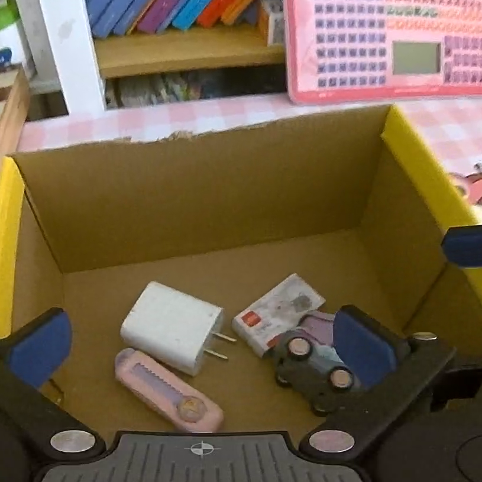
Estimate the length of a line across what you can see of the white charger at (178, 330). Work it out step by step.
Physical size ≈ 4.5 cm
Edges: (163, 362), (195, 298)
Size in the image = √((195 - 163)² + (362 - 298)²) = 72 px
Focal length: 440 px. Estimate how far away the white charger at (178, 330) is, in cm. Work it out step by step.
Depth = focal length · physical size / size in the image = 440 · 4.5 / 72 = 27.5 cm
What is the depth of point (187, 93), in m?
0.532
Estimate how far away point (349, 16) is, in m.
0.420
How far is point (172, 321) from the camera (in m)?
0.263
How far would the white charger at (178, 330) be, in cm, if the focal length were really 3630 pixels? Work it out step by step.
Depth = focal length · physical size / size in the image = 3630 · 4.5 / 72 = 226.9 cm
